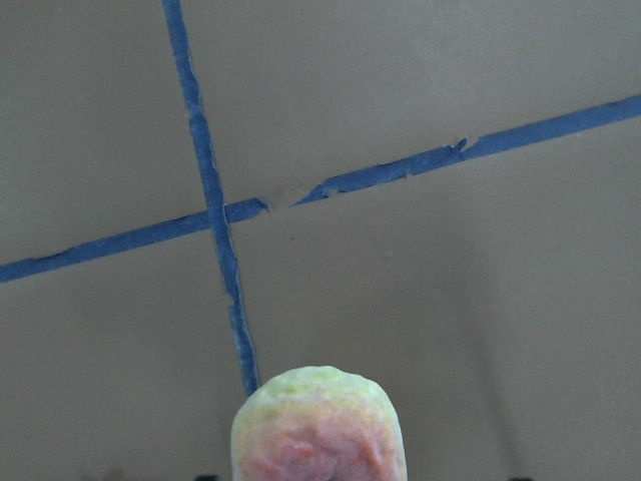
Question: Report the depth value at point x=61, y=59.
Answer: roughly 27.0 cm

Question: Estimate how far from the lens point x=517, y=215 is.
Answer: roughly 22.4 cm

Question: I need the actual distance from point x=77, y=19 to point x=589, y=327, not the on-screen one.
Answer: roughly 32.2 cm

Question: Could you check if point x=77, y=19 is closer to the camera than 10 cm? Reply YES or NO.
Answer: NO

